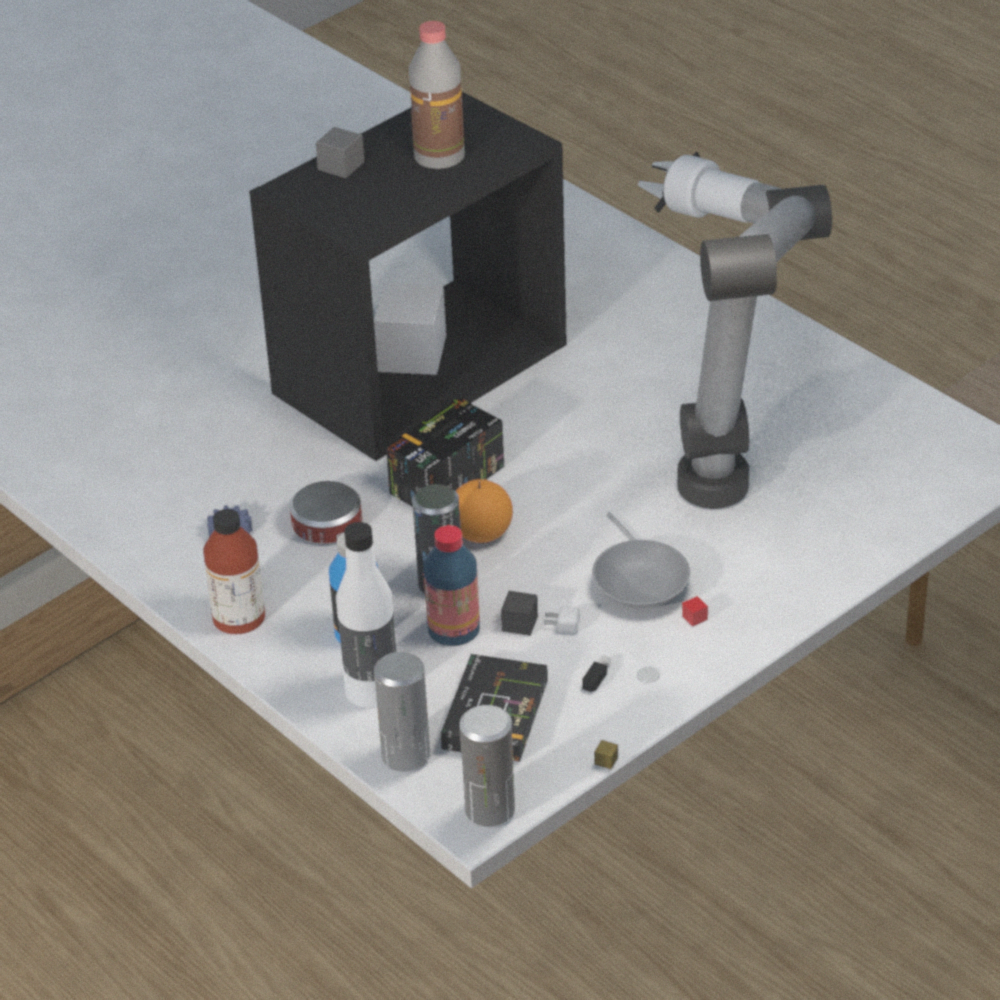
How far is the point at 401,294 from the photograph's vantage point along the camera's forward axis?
3.365m

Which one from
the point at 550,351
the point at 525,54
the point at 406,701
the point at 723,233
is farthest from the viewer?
the point at 525,54

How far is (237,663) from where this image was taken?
2986mm

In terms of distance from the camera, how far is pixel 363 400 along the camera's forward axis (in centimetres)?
320.9

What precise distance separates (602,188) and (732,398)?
7.599 ft

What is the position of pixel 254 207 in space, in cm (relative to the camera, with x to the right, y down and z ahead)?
(-29.5, -35.1, 318.4)

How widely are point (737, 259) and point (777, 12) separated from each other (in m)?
3.116

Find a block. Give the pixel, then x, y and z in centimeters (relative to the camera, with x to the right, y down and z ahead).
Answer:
[695, 611], at (22.1, 12.6, 299.5)

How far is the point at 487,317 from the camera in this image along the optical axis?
3.458m

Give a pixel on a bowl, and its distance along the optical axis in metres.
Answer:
(641, 573), 3.074 metres

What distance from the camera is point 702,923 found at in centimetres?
381.2

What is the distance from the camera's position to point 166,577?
3103mm

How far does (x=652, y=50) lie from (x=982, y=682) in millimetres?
2034

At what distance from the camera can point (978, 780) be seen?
13.162 ft

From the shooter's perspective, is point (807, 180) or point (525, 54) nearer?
point (807, 180)

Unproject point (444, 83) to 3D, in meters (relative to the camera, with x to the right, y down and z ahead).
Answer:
(-0.066, -0.492, 3.128)

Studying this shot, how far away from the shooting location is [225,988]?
374.9cm

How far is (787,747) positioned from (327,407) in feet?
3.759

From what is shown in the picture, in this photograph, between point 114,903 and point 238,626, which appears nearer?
point 238,626
